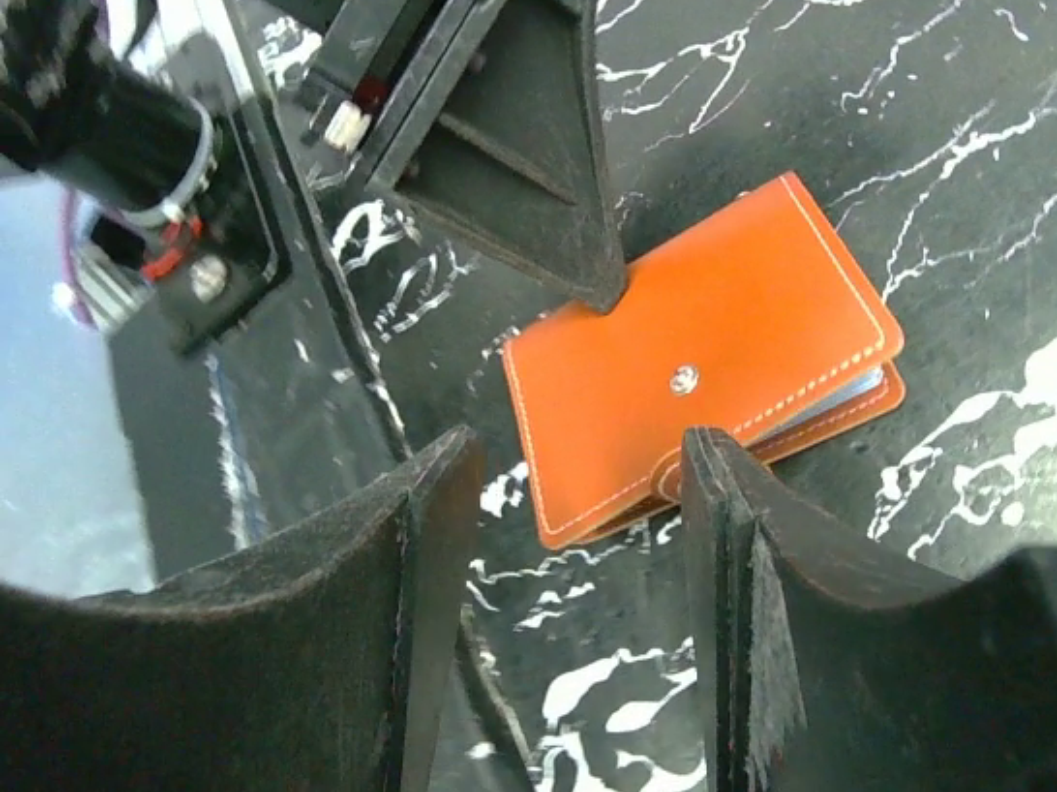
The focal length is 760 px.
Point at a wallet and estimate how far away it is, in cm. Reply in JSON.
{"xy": [750, 328], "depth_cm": 19.2}
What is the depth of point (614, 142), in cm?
26.8
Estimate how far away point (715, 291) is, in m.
0.20
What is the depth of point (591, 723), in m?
0.21
